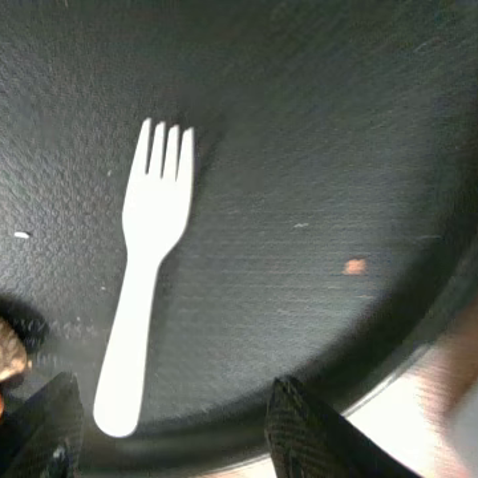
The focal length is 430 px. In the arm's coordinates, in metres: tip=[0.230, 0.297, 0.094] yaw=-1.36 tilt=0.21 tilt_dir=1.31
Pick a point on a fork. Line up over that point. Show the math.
Fork: pixel (157, 203)
Spot straight below the gripper: (219, 246)
Gap right in the image: about -0.027 m
Gap up in the image: about 0.018 m
Image right, in the arm's axes = (cos(yaw), sin(yaw)) = (cos(-1.36), sin(-1.36)) = (0.209, -0.978)
Image up, in the arm's axes = (-sin(yaw), cos(yaw)) = (0.978, 0.209)
Move = gap right * image right + gap up * image up = -0.027 * (0.209, -0.978) + 0.018 * (0.978, 0.209) = (0.012, 0.030) m
Goal = tip + move = (0.230, 0.297) + (0.012, 0.030) = (0.242, 0.327) m
Length of the move = sqrt(0.012^2 + 0.030^2) = 0.032 m
Lined up already (within 0.02 m)? 0.032 >= 0.02, so no
